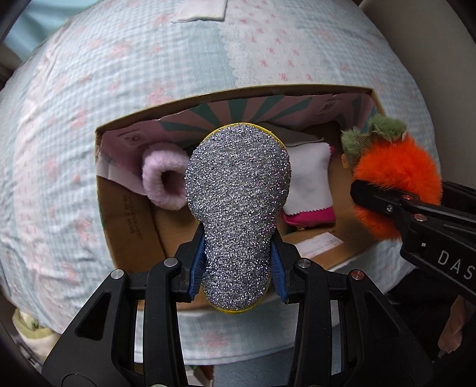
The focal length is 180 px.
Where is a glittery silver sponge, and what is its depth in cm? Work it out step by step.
Pixel: (238, 172)
Endpoints: (190, 207), (275, 225)
Size in the image = √((275 - 190)² + (225 - 207)²) = 87 px
Physical size ≈ 4.9 cm
Depth = focal length × physical size / size in the image = 180 × 4.9 / 87 = 10.1 cm
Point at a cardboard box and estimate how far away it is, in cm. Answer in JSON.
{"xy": [144, 234], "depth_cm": 18.1}
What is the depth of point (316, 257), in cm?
15.0
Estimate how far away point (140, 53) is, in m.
0.24
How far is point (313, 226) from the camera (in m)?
0.21
